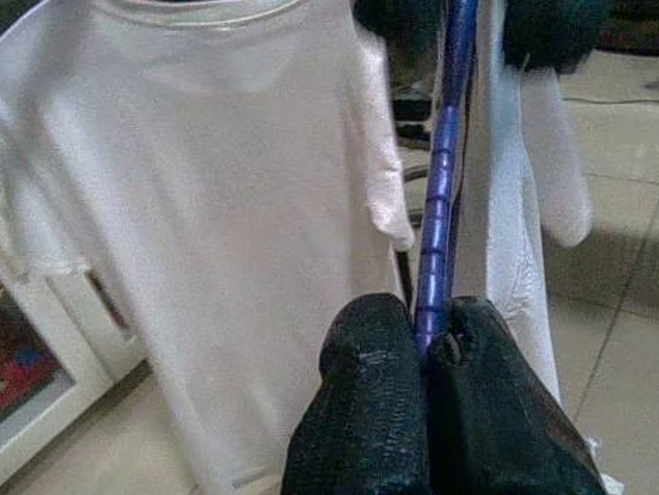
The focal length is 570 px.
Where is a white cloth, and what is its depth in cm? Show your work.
Pixel: (207, 144)
Endpoints: (109, 288), (386, 87)
Span in pixels = √((386 - 109)² + (288 - 87)²) = 342 px
True span ≈ 35.2 cm
Depth = focal length × true span / span in pixels = 570 × 35.2 / 342 = 58.7 cm
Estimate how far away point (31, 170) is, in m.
0.523
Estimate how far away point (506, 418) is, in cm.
6.4
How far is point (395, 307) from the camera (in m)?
0.090
